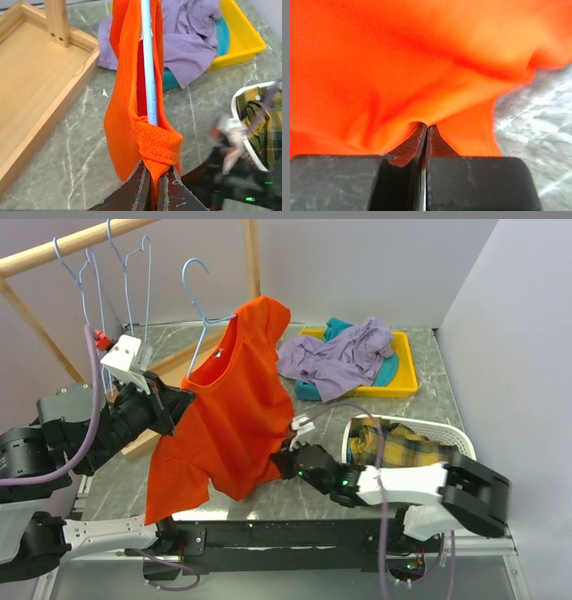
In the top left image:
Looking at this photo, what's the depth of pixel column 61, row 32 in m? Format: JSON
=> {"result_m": 0.694}
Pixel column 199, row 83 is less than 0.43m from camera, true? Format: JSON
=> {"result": false}
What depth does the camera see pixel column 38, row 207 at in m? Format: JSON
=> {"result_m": 0.538}
